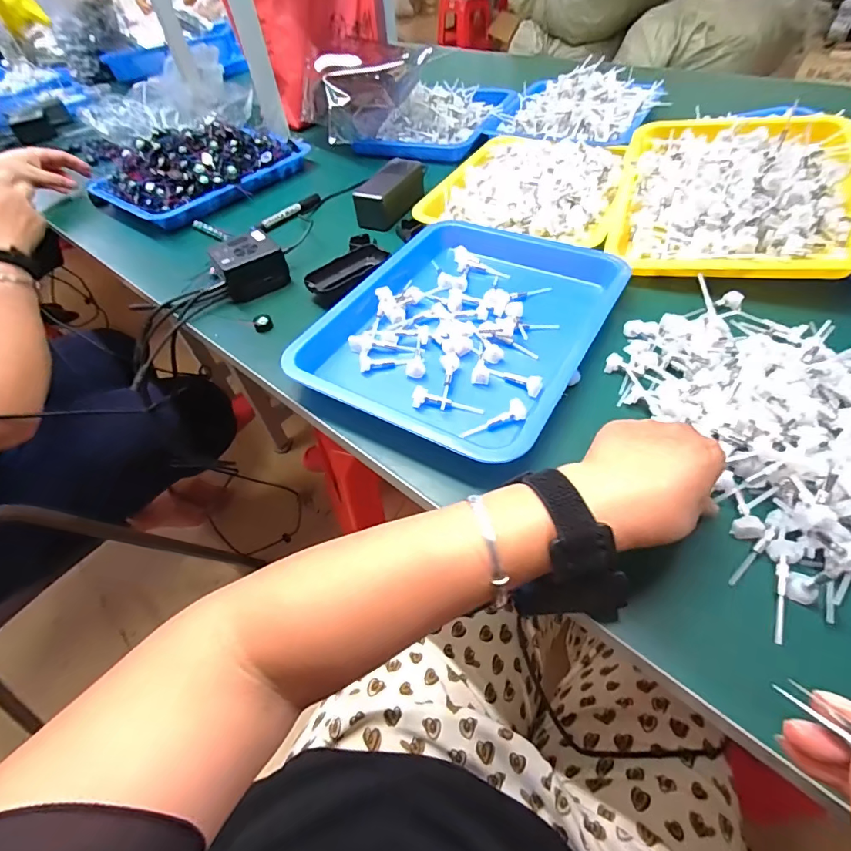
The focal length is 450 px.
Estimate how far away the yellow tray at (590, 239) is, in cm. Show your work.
Edges: (413, 207), (607, 233)
Actual span ≈ 28.3 cm
Span in pixels = √((607 - 413)² + (233 - 207)²) = 196 px
Depth = focal length × actual span / span in pixels = 450 × 28.3 / 196 = 65.0 cm
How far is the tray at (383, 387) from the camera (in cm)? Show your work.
Edges: (295, 339), (534, 446)
Actual span ≈ 28.6 cm
Span in pixels = √((534 - 295)² + (446 - 339)²) = 262 px
Depth = focal length × actual span / span in pixels = 450 × 28.6 / 262 = 49.1 cm
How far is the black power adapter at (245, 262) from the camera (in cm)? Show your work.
Edges: (219, 277), (283, 251)
Actual span ≈ 9.0 cm
Span in pixels = √((283 - 219)² + (277 - 251)²) = 69 px
Depth = focal length × actual span / span in pixels = 450 × 9.0 / 69 = 58.7 cm
